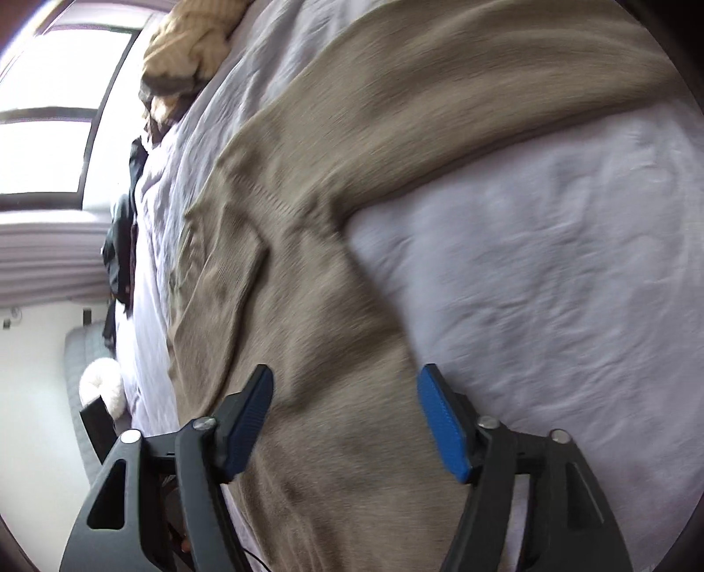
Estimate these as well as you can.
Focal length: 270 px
Input: Find the sheet. Give the pixel, then the depth in mm. If something is missing from the image, reply absent.
Output: column 549, row 273, 84mm
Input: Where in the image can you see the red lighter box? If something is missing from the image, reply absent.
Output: absent
